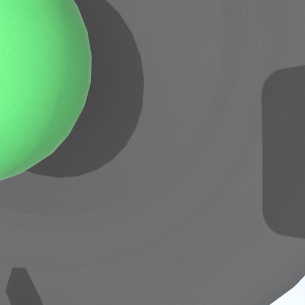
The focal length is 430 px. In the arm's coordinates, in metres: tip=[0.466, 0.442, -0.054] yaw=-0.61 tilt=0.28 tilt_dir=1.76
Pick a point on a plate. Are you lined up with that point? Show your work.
Plate: pixel (178, 161)
Going straight down, the gripper lands at: (161, 264)
Error right in the picture ~ 0.004 m
Error up in the picture ~ 0.036 m
Picture right, in the arm's axes = (cos(yaw), sin(yaw)) = (cos(-0.61), sin(-0.61)) = (0.820, -0.573)
Picture up, in the arm's axes = (-sin(yaw), cos(yaw)) = (0.573, 0.820)
Move = error right * picture right + error up * picture up = 0.004 * (0.820, -0.573) + 0.036 * (0.573, 0.820) = (0.024, 0.027) m
Goal = tip + move = (0.466, 0.442) + (0.024, 0.027) = (0.490, 0.469) m
Length of the move = sqrt(0.024**2 + 0.027**2) = 0.036 m
Lined up (within 0.02 m)? 0.036 >= 0.02, so no
